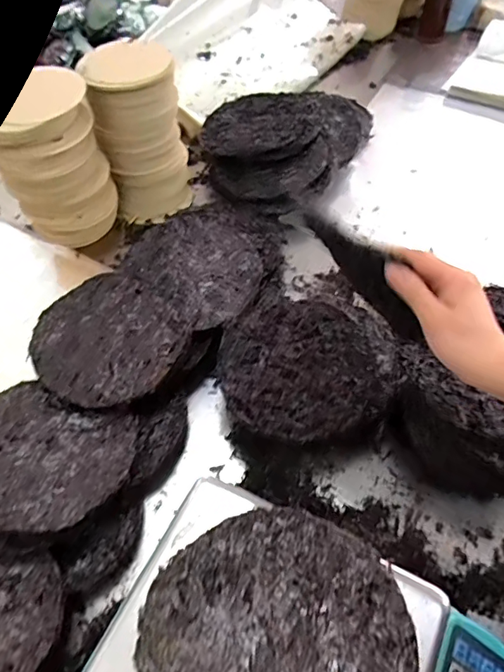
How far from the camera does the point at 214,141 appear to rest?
3.023 ft

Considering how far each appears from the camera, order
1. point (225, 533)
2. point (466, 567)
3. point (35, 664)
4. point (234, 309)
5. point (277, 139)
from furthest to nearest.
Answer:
point (277, 139) → point (234, 309) → point (466, 567) → point (35, 664) → point (225, 533)

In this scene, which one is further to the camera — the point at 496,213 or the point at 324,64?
the point at 496,213

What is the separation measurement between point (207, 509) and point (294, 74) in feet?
3.398

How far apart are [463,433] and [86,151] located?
2.060 ft

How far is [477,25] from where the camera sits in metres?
1.330

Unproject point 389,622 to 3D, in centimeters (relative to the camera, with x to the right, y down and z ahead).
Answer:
(10.4, 21.6, 37.6)

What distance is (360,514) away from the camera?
60.5 cm

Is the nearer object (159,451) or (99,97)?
(159,451)

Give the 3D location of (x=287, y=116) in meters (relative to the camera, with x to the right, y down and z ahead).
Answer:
(0.067, -0.410, 0.929)

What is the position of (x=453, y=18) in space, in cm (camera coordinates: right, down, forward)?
(52.8, -83.6, 130.7)

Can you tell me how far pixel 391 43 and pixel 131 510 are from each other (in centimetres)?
126.9

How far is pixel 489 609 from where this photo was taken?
0.540 meters

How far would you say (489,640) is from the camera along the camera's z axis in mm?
424

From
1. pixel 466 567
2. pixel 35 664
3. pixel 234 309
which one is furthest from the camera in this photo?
pixel 234 309

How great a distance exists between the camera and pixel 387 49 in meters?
1.258

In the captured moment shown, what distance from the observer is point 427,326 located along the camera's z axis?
0.396 m

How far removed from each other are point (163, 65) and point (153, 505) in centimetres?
64.7

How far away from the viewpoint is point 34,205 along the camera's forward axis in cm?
76.3

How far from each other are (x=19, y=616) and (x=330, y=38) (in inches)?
52.05

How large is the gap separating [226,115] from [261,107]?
6.9 cm

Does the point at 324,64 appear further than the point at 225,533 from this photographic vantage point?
Yes

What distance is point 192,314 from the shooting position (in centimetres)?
69.0
